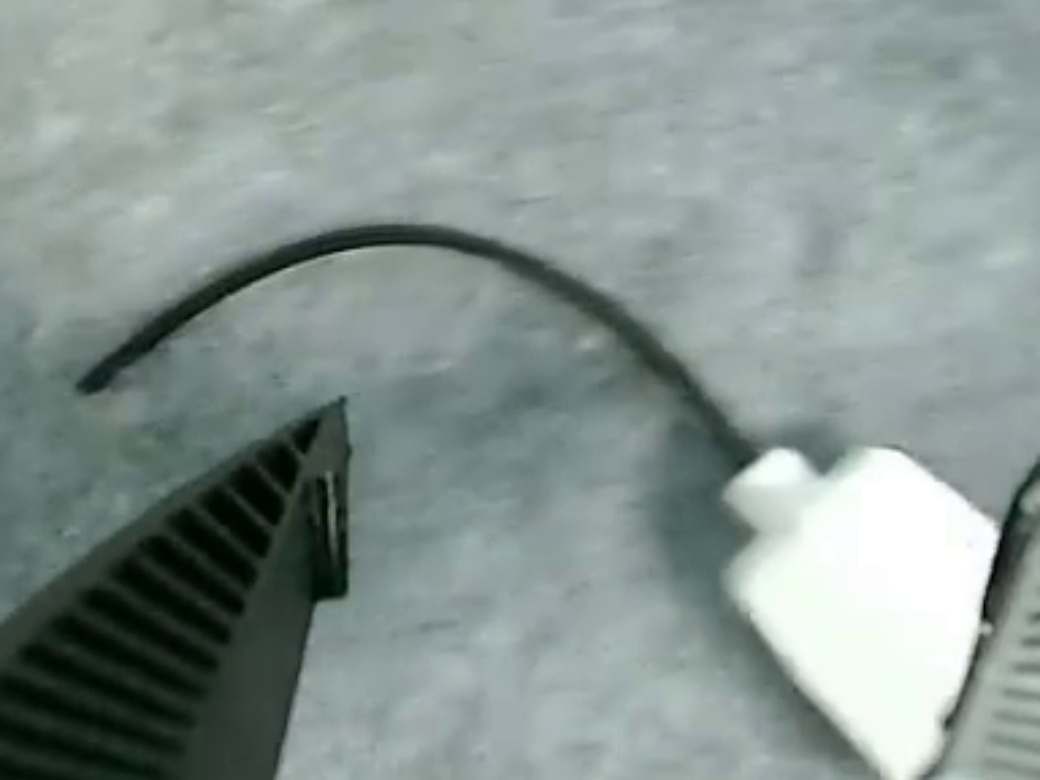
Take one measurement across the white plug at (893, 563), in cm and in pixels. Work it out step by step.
Real size ≈ 3.3 cm
Edge pixels: (783, 666), (963, 499)
Size in pixels = √((963 − 783)² + (666 − 499)²) = 246 px
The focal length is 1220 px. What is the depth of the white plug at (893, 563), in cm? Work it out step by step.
Distance = focal length × real size / size in pixels = 1220 × 3.3 / 246 = 16.4 cm
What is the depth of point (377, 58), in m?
0.201
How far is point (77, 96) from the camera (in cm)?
21.4
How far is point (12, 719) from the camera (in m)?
0.086
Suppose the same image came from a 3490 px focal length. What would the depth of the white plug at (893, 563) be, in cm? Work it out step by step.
Distance = focal length × real size / size in pixels = 3490 × 3.3 / 246 = 46.8 cm
